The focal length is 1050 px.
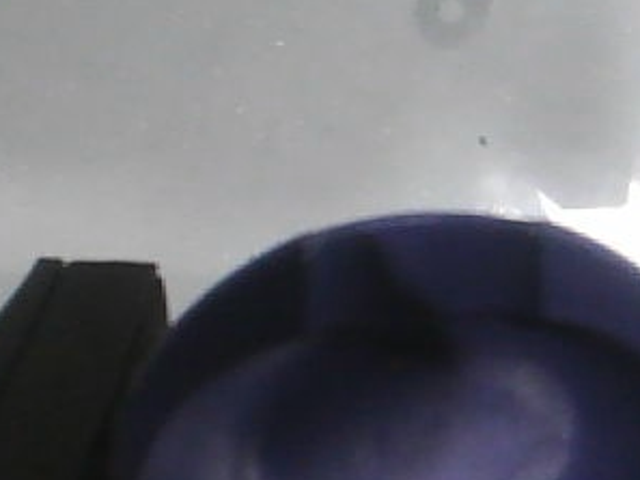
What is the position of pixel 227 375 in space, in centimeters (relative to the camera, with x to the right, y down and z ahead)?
(-0.8, 1.2, 10.2)

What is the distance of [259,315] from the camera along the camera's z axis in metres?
0.10

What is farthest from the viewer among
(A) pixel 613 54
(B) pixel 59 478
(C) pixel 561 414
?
(A) pixel 613 54

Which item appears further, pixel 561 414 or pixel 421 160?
pixel 421 160

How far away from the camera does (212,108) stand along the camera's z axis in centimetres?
15.1

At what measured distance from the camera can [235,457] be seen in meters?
0.11

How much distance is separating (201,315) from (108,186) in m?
0.06

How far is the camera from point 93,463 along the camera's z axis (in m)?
0.09

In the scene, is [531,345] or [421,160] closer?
[531,345]

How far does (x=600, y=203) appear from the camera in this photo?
0.16m

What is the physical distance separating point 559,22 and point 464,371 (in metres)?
0.06

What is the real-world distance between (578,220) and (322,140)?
4.1 centimetres

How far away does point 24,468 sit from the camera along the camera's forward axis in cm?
8.6

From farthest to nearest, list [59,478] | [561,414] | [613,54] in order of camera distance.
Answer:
[613,54]
[561,414]
[59,478]

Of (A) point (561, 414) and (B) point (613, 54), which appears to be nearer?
(A) point (561, 414)

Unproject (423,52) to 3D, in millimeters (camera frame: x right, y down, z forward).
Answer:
(15, -27, 148)

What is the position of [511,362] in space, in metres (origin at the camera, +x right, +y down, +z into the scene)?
(0.019, 0.012, 0.105)

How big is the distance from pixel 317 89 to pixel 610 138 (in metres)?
0.04

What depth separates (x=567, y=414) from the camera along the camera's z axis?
0.352 feet

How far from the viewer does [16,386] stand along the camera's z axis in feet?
0.30

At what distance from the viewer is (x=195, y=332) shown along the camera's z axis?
0.10 meters

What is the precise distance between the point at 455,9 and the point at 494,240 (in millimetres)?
56
